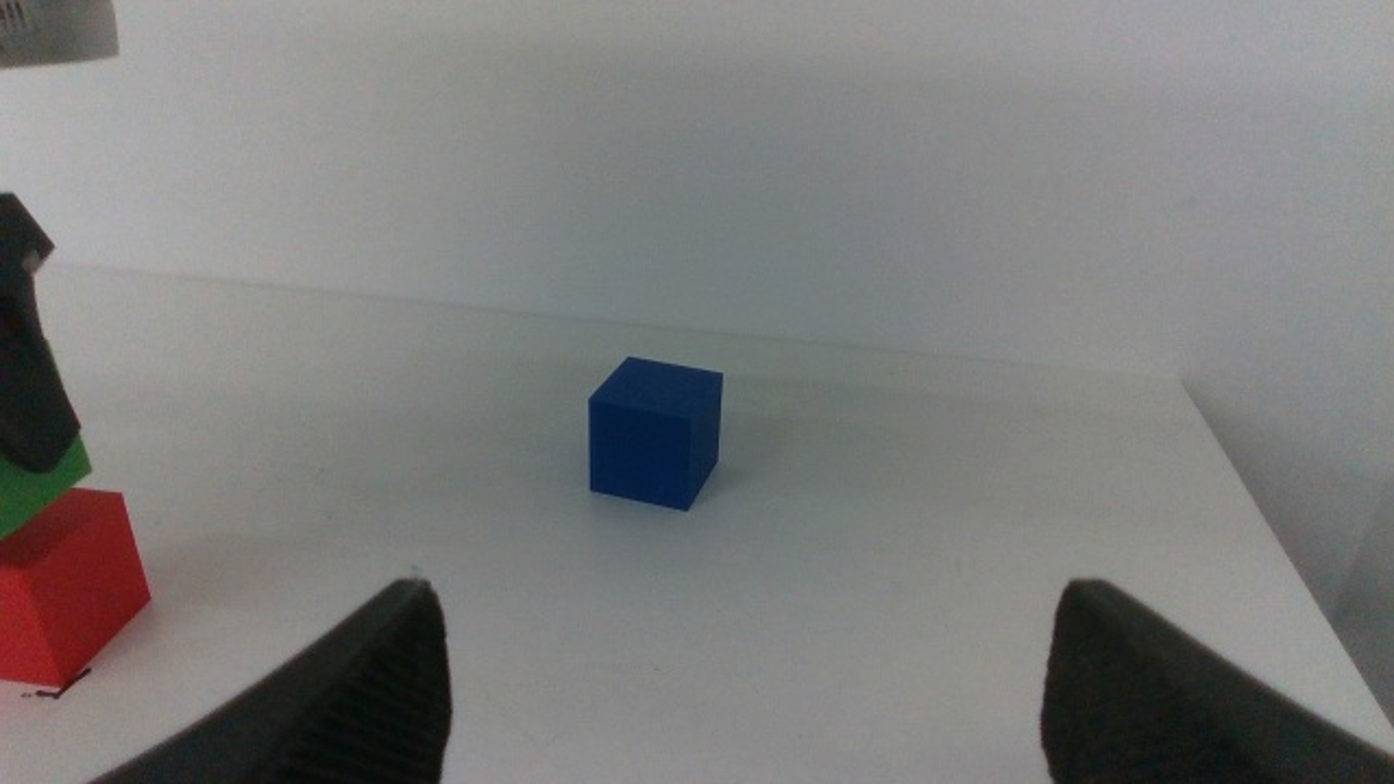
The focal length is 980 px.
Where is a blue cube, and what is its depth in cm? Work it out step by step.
Pixel: (652, 432)
Opposite edges: (641, 502), (664, 362)
Apparent span = sqrt((664 - 641)^2 + (502 - 362)^2) = 142 px
Actual span ≈ 6.9 cm
Distance from the camera = focal length * actual span / apparent span = 980 * 6.9 / 142 = 47.6 cm
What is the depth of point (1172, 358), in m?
0.607
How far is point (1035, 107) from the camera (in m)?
0.557
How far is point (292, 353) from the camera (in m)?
0.598
